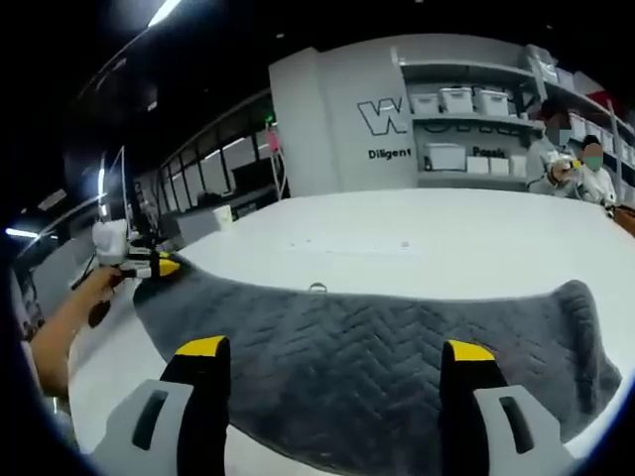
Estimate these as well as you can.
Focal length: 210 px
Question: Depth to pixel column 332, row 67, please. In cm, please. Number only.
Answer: 193.4

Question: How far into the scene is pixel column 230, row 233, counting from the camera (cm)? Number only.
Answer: 67.0

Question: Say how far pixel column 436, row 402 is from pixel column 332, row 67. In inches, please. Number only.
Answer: 117.9

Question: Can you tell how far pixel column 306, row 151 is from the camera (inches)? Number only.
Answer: 97.0

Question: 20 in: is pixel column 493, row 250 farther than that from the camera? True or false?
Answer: false

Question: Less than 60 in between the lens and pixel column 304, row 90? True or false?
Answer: false

